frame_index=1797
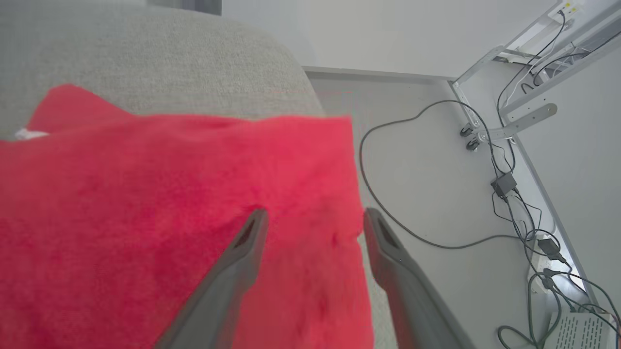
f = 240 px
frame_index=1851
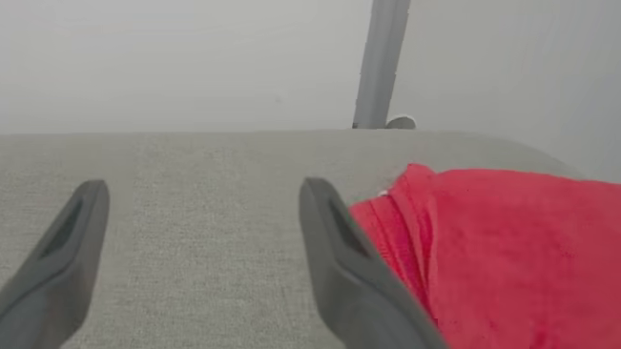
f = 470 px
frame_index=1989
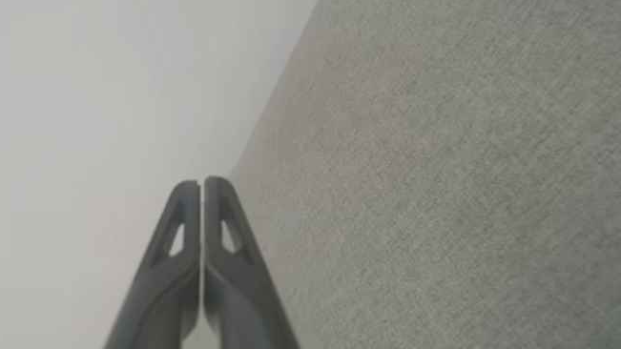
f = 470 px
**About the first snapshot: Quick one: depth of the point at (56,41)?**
19.3cm

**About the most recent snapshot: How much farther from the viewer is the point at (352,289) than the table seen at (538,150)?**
6.8cm

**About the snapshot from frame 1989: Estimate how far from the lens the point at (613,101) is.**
16.4cm

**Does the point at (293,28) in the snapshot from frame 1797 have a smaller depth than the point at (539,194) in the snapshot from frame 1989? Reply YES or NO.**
NO

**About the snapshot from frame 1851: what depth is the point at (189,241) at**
29.6cm

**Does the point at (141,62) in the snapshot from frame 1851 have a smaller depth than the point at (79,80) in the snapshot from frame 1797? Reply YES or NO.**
NO

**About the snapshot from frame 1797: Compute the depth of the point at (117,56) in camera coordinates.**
20.4cm

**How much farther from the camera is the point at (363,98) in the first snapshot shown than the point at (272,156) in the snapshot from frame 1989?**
38.6cm

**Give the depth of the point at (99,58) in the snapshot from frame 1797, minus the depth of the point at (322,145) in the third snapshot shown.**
-10.4cm

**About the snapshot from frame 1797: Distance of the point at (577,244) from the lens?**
62.6cm

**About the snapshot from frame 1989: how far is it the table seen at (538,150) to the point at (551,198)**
1.7cm

